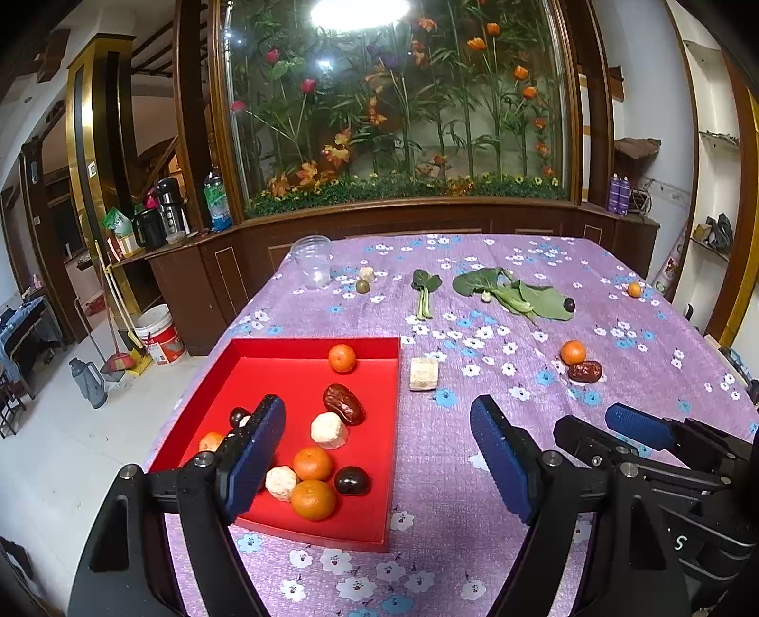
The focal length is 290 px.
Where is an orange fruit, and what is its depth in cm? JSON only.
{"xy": [314, 500], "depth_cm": 18.6}
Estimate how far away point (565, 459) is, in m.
0.07
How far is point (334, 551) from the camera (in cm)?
17.0
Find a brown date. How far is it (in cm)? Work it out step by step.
Position in the image: (338, 399)
Endpoints: (325, 390), (364, 419)
Apparent span = √((364 − 325)² + (419 − 390)²) = 49 px
Actual span ≈ 4.8 cm
Depth = focal length × actual span / apparent span = 290 × 4.8 / 49 = 28.4 cm
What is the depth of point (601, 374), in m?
0.27
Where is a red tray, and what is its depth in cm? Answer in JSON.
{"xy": [291, 369], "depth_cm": 35.7}
